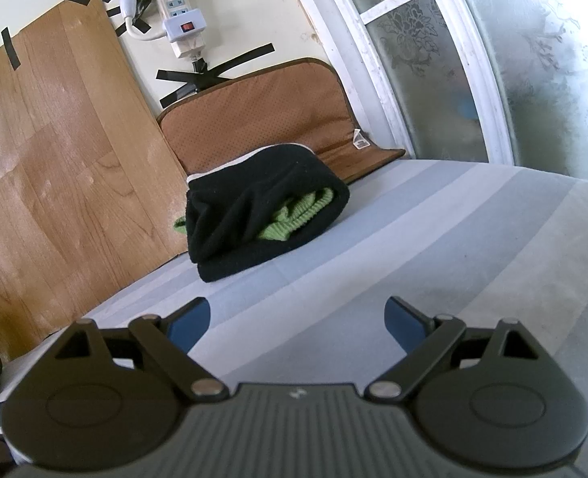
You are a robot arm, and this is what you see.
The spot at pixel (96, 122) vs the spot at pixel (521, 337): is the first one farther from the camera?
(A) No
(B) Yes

B

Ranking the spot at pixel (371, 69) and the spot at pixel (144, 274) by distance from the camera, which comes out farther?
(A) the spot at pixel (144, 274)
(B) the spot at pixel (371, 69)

B

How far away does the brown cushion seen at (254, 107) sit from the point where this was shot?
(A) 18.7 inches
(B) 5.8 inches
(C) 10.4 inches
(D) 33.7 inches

A

